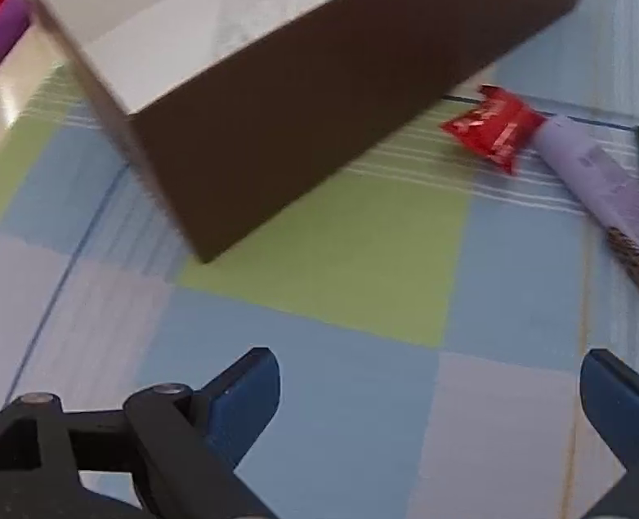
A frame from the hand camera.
Question: Does the point at (100, 131) or the point at (270, 345) sit farther from the camera?
Answer: point at (100, 131)

Question: In this picture, how far from the camera is the point at (130, 149)? Give it in centimetres. Digits only.
Answer: 29.6

Question: Could you figure out which of the point at (139, 71) and the point at (632, 141) is farther away?
Answer: point at (139, 71)

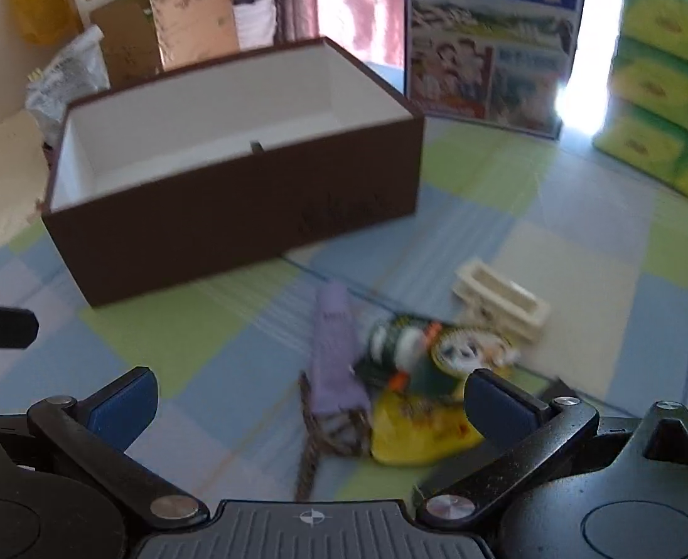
Question: Does the point at (378, 90) or the point at (437, 79) sit farther from the camera?
Answer: point at (437, 79)

Question: In this picture, how far from the camera is the point at (641, 335)? Give it in centimetres. Digits only.
Answer: 36.3

Question: Could you figure out which of the point at (577, 21) and the point at (407, 339) is farther away?
Answer: point at (577, 21)

